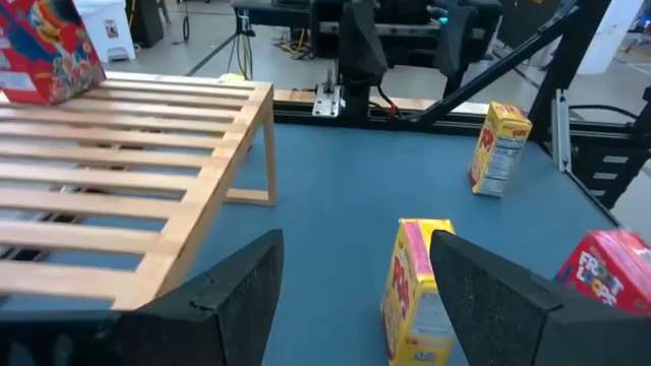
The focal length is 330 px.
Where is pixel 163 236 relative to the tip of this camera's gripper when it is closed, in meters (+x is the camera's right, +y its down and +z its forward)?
(-0.100, 0.008, 0.068)

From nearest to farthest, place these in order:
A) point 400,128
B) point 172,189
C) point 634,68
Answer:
point 172,189 → point 400,128 → point 634,68

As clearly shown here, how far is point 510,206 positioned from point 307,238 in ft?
1.001

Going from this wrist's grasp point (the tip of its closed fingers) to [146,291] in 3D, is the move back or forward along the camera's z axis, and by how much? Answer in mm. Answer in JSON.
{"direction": "forward", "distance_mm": 40}

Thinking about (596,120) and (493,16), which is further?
(596,120)

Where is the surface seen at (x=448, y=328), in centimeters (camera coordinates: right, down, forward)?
(8.7, 10.4, 23.8)

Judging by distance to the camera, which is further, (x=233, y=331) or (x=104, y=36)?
(x=104, y=36)

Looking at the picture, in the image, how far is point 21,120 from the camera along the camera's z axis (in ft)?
0.906

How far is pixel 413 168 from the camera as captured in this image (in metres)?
0.557

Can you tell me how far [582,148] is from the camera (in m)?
0.658

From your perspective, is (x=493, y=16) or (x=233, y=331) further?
(x=493, y=16)

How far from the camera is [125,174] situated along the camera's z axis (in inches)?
8.65

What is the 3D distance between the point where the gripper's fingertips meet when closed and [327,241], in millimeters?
308

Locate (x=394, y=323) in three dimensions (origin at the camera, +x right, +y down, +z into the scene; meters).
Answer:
(0.057, 0.118, 0.283)

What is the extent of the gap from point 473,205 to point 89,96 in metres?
0.491

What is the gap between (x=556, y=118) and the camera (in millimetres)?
597

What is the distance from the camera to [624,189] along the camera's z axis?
0.700 meters

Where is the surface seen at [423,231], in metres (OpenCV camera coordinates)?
(0.073, 0.035, 0.254)

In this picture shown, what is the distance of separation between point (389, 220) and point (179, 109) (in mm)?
289

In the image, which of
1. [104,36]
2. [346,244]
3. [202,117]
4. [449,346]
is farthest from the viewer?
[104,36]

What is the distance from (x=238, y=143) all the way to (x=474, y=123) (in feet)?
1.847

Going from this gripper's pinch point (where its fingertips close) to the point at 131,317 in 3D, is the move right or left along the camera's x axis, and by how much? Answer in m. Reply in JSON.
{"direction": "left", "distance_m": 0.032}

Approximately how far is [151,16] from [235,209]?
14.817 feet

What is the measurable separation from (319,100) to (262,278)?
67.0cm

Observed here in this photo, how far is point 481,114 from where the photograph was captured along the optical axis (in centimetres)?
71.2

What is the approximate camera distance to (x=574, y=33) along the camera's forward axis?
1.784 feet

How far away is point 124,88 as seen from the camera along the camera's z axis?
342mm
